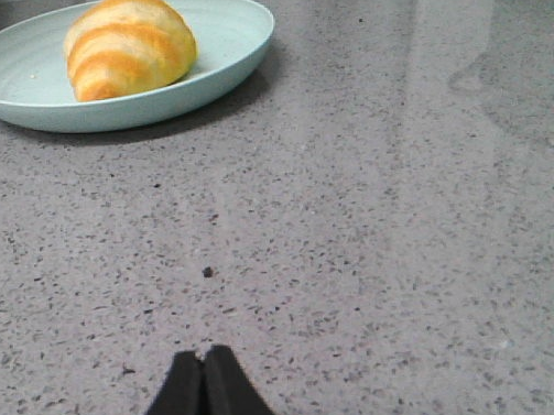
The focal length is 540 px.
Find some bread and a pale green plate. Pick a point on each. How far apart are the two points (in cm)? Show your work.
Bread: at (129, 45), depth: about 31.4 cm
Pale green plate: at (15, 84), depth: about 37.4 cm
Difference in the image plane: about 8.7 cm
Depth difference = 37.4 - 31.4 = 6.0 cm
Total distance = sqrt(difference in the image plane^2 + depth difference^2) = sqrt(8.7^2 + 6.0^2) = 10.6 cm
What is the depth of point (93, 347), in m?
0.180
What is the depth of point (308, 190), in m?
0.238
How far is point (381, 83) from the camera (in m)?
0.316
